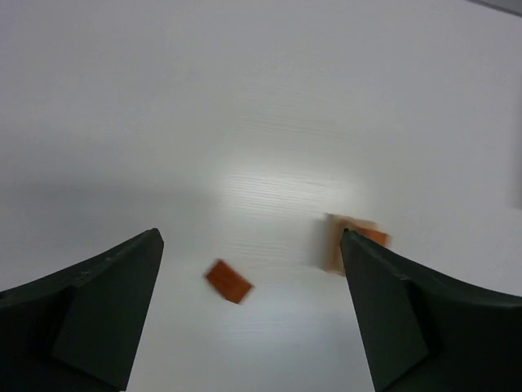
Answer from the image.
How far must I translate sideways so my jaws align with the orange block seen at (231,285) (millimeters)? 33 millimetres left.
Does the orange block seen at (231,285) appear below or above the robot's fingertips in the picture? Below.
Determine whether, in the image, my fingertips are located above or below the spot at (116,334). Above.
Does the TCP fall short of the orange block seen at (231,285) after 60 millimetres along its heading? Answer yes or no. Yes.
